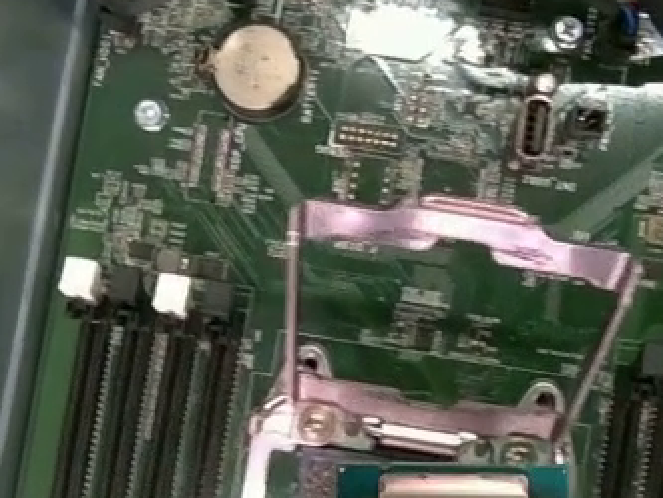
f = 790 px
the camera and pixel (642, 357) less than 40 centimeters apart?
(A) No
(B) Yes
(B) Yes
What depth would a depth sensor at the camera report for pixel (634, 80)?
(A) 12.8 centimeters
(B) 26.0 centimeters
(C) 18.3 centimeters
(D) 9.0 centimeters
(C) 18.3 centimeters
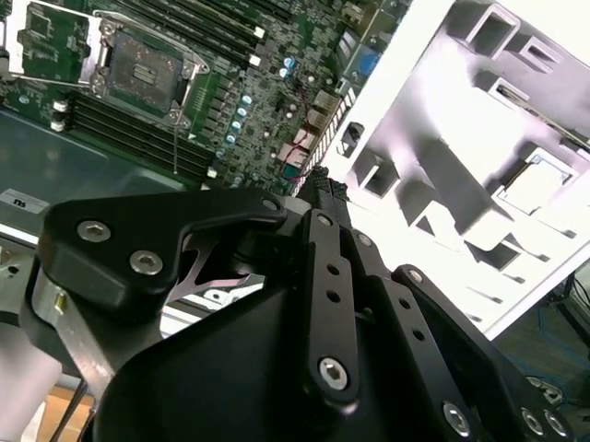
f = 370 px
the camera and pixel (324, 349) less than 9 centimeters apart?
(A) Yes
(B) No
(A) Yes
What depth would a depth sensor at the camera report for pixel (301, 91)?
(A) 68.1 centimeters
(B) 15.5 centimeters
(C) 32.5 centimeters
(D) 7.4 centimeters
(C) 32.5 centimeters
